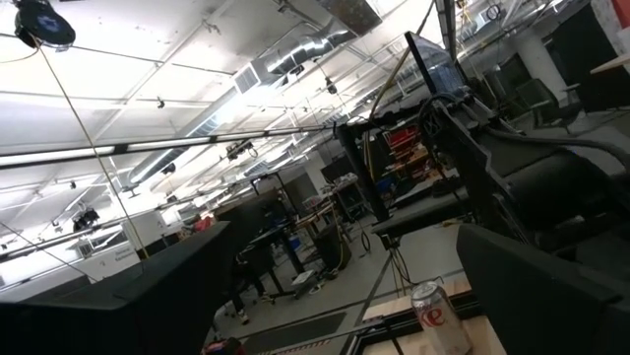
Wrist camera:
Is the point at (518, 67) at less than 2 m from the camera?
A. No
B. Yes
A.
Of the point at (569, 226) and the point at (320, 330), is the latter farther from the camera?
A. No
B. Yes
B.
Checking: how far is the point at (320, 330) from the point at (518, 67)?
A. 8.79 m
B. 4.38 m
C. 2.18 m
B.
